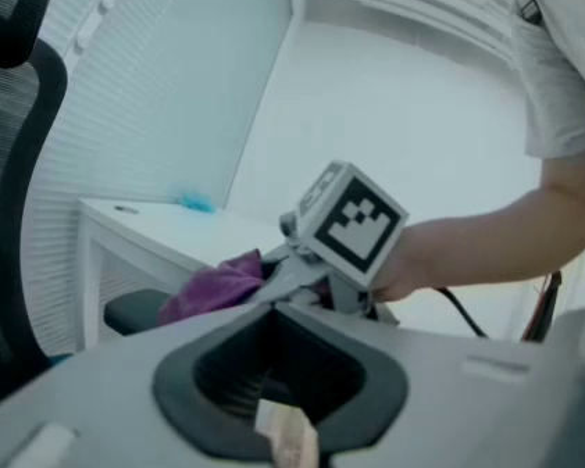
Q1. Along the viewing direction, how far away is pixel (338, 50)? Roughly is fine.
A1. Maybe 54 in.

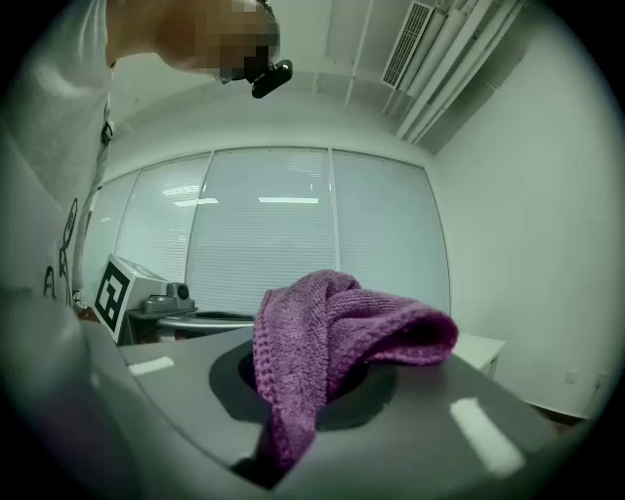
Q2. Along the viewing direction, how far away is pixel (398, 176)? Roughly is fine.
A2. Maybe 49 in.

